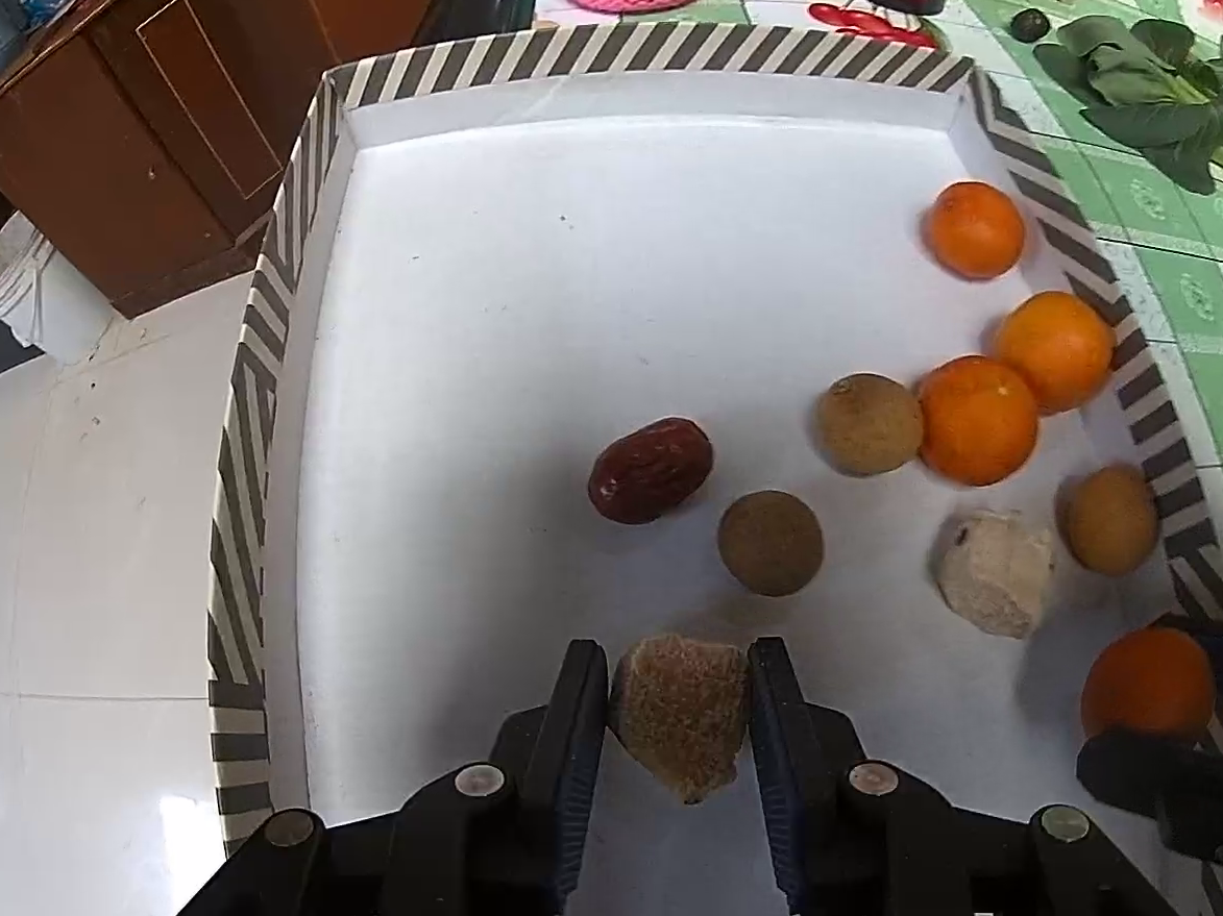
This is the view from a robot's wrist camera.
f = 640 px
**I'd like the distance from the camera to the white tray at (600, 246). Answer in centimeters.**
Somewhere near 17.1 centimeters.

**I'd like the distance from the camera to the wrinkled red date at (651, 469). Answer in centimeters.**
Somewhere near 13.4 centimeters.

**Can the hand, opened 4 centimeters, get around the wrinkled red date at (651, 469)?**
Yes

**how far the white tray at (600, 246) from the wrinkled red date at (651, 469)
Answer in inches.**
They're about 3.0 inches apart.

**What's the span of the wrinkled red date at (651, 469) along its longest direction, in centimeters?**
About 2.9 centimeters.

